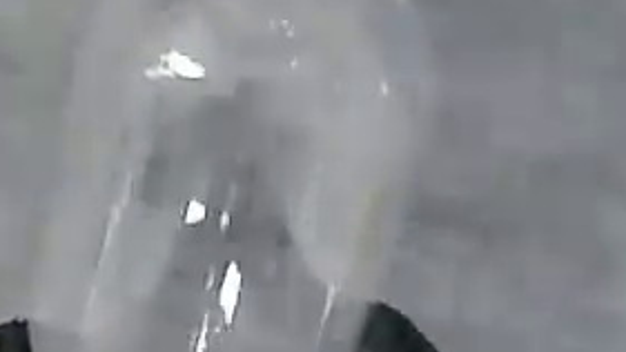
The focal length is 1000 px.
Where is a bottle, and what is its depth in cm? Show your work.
Location: (246, 112)
Endpoints: (45, 237), (378, 288)
Apparent span = sqrt((378 - 45)^2 + (288 - 237)^2) = 337 px
Real span ≈ 4.7 cm
Depth = focal length * real span / apparent span = 1000 * 4.7 / 337 = 13.9 cm
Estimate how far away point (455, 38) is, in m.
0.139
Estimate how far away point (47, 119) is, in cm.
13.7
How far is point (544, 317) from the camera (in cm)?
15.3
